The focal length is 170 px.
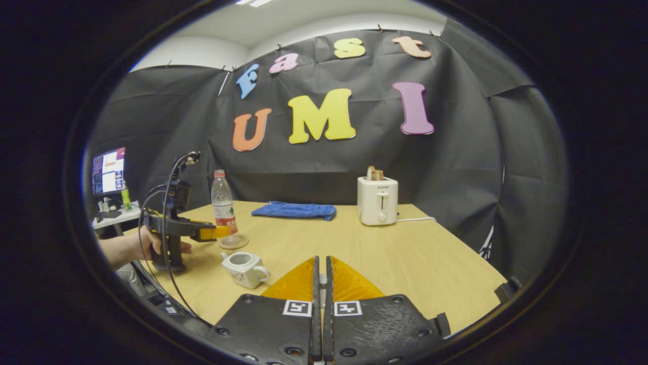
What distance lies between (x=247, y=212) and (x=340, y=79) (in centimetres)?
89.9

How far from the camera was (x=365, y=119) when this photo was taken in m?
0.657

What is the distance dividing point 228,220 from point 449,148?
33.71 inches

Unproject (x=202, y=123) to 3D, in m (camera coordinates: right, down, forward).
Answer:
(-1.006, -0.586, 0.913)

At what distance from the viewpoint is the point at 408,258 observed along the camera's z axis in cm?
28.4

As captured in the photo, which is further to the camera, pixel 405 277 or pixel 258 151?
pixel 258 151

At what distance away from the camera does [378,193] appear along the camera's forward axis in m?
0.476

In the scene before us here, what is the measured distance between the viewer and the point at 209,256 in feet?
0.930

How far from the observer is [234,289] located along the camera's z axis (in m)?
0.191

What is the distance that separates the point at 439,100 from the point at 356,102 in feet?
1.348

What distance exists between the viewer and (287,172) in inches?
32.39

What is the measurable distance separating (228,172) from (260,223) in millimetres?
650

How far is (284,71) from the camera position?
2.556 feet

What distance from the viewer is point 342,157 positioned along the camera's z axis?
0.725m

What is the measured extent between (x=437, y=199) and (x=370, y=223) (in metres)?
0.374

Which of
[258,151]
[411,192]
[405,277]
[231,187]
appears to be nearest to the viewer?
[405,277]

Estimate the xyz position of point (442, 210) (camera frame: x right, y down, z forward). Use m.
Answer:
(0.527, 0.118, 0.588)

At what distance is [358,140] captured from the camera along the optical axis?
68.6 cm

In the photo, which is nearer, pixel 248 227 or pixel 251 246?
pixel 251 246

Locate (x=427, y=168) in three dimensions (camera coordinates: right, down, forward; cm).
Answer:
(43.6, -9.4, 59.6)

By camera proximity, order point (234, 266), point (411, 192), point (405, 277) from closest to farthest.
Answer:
1. point (234, 266)
2. point (405, 277)
3. point (411, 192)

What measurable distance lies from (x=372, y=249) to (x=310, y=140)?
0.639 metres

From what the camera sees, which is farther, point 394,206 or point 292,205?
point 292,205
